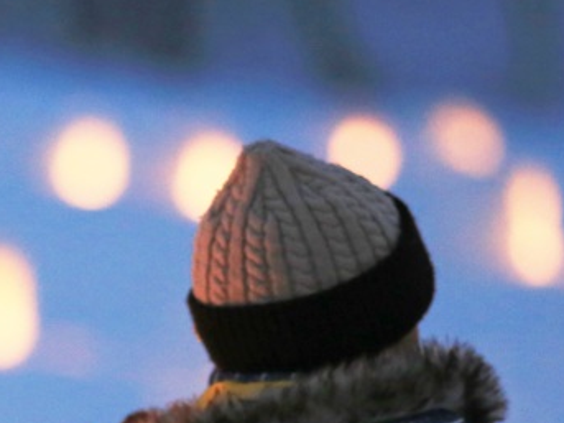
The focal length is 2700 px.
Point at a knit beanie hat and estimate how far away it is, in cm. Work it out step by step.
Location: (303, 265)
Endpoints: (191, 269), (429, 262)
Apparent size = √((429 - 191)² + (269 - 262)²) = 238 px
True size ≈ 19.1 cm
Depth = focal length × true size / apparent size = 2700 × 19.1 / 238 = 216.7 cm
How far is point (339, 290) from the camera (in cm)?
213.6
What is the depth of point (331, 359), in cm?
215.2
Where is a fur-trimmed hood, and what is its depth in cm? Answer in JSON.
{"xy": [298, 412], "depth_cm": 210.6}
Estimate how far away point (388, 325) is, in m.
2.151
